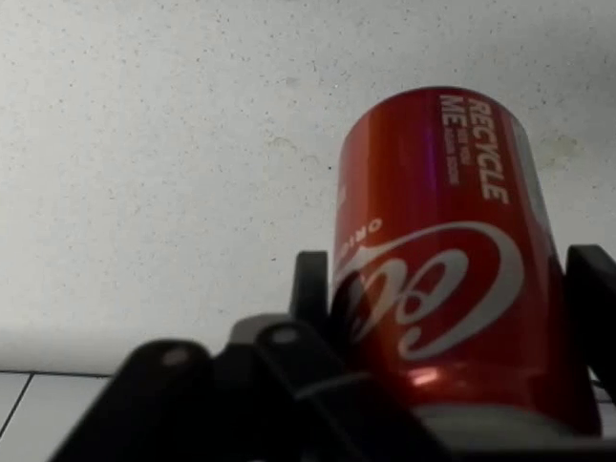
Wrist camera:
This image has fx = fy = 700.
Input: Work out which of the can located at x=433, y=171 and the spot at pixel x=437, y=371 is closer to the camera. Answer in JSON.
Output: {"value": "spot at pixel x=437, y=371"}
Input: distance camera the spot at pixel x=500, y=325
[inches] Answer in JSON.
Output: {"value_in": 5.2}
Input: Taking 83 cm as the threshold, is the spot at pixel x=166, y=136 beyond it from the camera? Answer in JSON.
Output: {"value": false}
